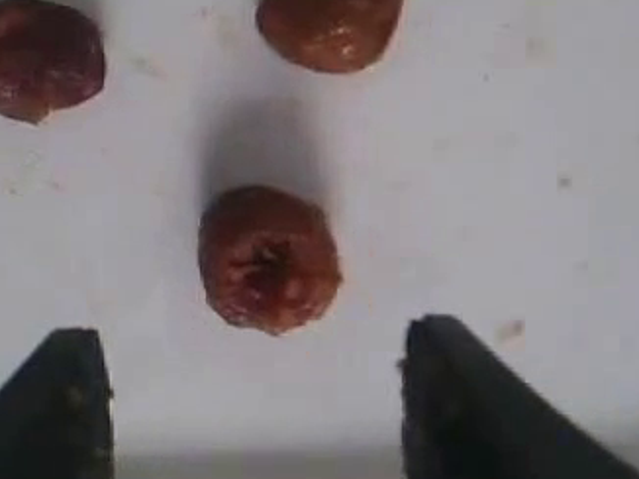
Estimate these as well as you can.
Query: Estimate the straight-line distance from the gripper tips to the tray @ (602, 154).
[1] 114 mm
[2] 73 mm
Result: 1
